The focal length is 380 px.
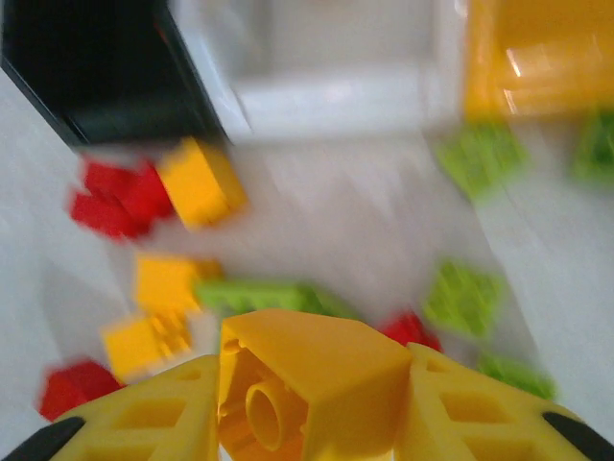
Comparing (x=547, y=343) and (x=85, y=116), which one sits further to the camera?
(x=85, y=116)

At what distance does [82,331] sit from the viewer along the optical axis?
0.28 m

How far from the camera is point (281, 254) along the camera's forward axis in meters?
0.23

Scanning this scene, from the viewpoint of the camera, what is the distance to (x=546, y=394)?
16.7 centimetres

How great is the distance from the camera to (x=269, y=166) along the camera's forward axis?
236mm

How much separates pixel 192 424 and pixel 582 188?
0.20 m

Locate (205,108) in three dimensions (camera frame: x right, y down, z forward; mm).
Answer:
(-51, -66, 200)

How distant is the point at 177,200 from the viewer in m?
0.22

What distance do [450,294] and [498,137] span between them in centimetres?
7.7

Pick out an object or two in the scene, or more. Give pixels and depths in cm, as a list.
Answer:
- yellow brick (309, 370): 7.3 cm

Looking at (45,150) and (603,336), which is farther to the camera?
(45,150)

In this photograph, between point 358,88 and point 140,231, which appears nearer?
point 358,88

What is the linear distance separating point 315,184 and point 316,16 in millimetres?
102

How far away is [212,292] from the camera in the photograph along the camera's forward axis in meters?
0.21

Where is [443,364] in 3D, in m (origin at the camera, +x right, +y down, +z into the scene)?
(0.031, 0.029, 0.081)

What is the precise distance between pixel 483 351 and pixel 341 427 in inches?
5.95

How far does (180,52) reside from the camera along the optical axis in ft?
0.58

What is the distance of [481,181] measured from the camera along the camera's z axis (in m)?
0.18
